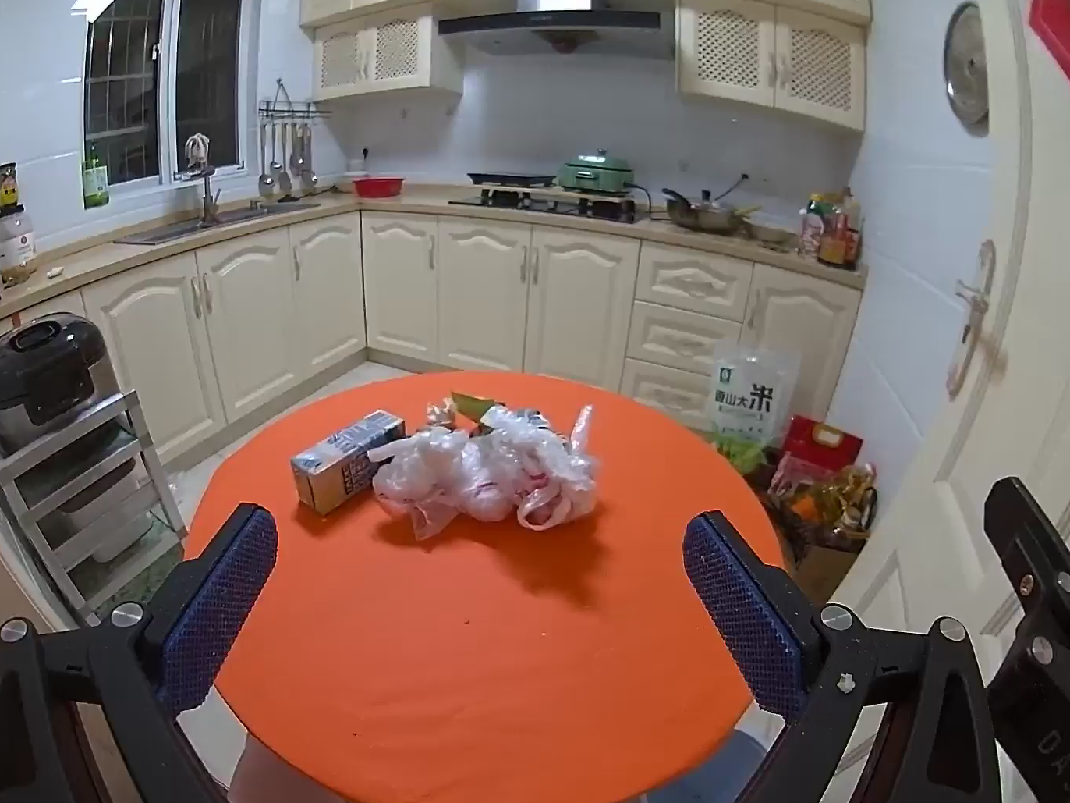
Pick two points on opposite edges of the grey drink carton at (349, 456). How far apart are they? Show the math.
True span ≈ 6.4 cm
Edge pixels: (335, 432), (368, 489)
Span in the image = √((368 − 335)² + (489 − 432)²) = 66 px
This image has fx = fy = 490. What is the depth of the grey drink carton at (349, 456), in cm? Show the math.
Depth = focal length × true span ÷ span in the image = 490 × 6.4 ÷ 66 = 47.5 cm
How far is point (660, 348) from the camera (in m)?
1.728
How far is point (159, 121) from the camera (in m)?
1.611
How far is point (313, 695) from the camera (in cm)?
26.2
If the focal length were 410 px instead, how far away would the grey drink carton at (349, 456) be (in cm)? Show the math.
Depth = focal length × true span ÷ span in the image = 410 × 6.4 ÷ 66 = 39.8 cm
